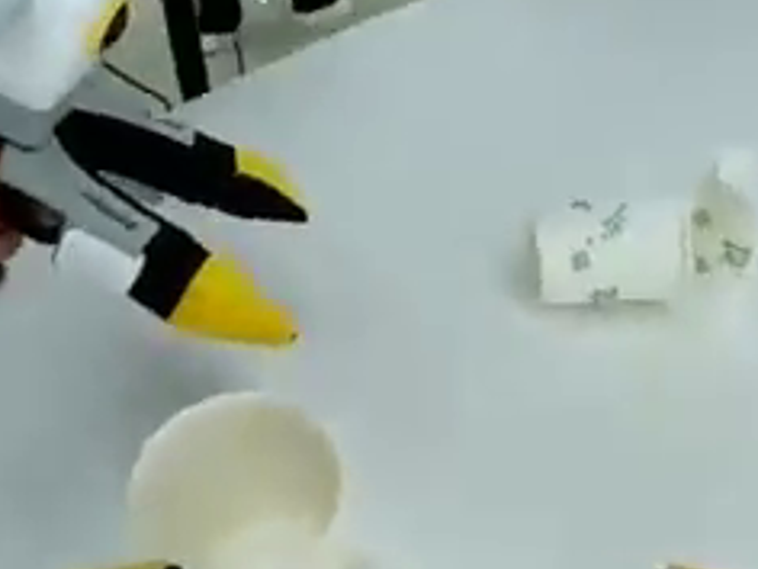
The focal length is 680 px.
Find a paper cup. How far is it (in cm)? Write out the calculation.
Location: (605, 252)
Edge pixels: (613, 204), (613, 300)
Span in the image = 300 − 204 = 96 px
Physical span ≈ 5.5 cm
Depth = focal length × physical span ÷ span in the image = 680 × 5.5 ÷ 96 = 39.0 cm
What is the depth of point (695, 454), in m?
0.312
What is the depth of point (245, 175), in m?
0.320
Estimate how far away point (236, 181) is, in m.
0.317
